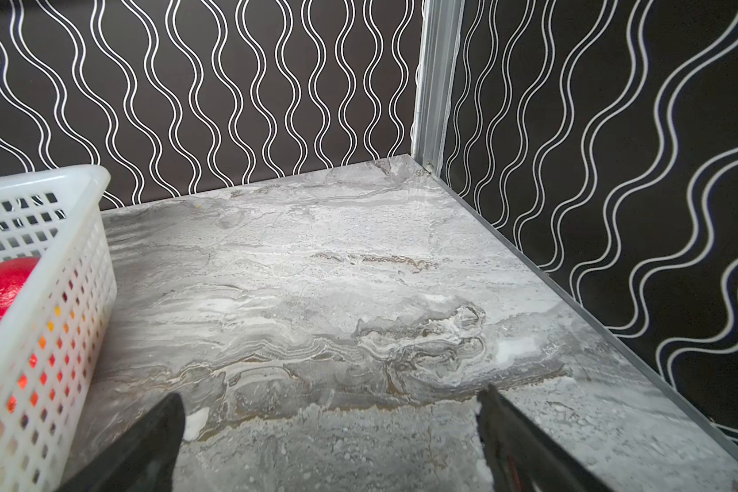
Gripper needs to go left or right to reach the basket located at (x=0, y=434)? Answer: Horizontally, the basket located at (x=0, y=434) is offset from the gripper to the left.
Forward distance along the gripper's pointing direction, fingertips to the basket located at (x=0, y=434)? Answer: Projected onto the approach axis, the distance from the fingertips to the basket located at (x=0, y=434) comes to 0.013 m.
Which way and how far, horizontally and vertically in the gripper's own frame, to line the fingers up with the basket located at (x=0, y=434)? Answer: In the tool frame, pointing the fingers straight at the basket located at (x=0, y=434) calls for a shift of 0.131 m left and 0.031 m down.
